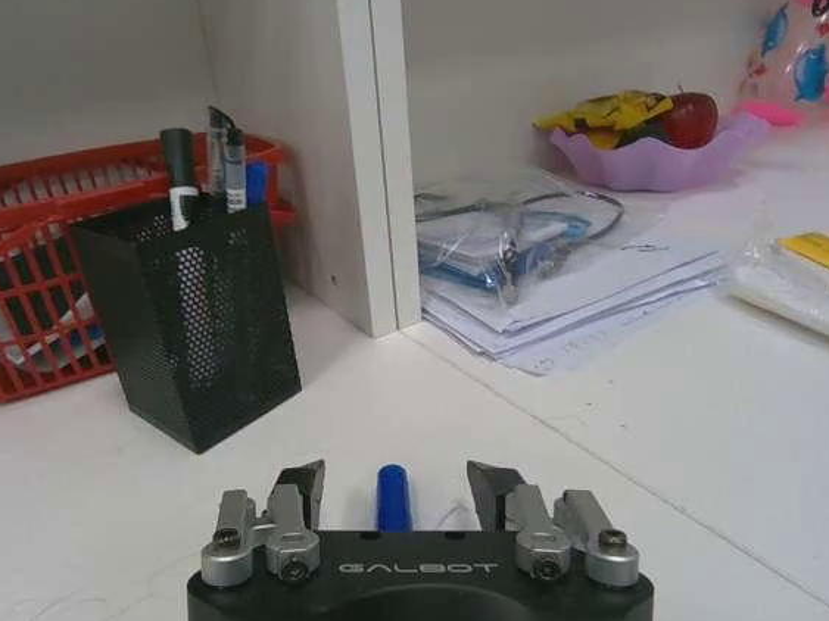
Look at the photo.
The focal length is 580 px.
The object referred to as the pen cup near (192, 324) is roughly 13.1 cm long.
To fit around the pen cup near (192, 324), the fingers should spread 9.3 cm.
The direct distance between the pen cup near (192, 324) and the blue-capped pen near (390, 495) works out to 11.8 cm.
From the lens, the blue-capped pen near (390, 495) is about 22.7 cm away.
